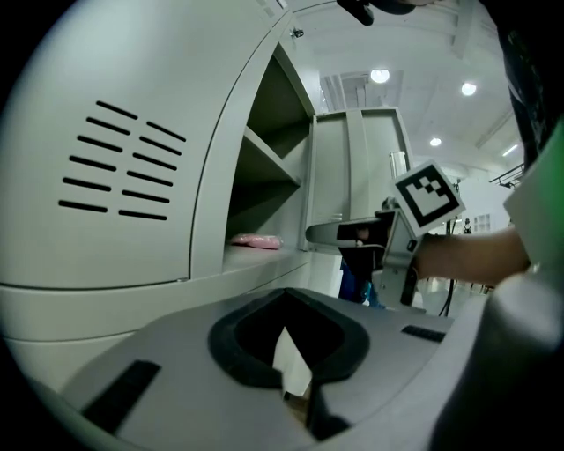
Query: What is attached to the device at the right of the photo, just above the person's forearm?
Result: A black-and-white fiducial marker
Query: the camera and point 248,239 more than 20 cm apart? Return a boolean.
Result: true
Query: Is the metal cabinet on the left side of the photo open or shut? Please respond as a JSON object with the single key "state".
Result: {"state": "open"}
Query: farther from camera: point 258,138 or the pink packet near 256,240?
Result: the pink packet near 256,240
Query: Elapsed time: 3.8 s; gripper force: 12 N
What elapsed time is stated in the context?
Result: 3.8 s
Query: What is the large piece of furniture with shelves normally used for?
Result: Storing items
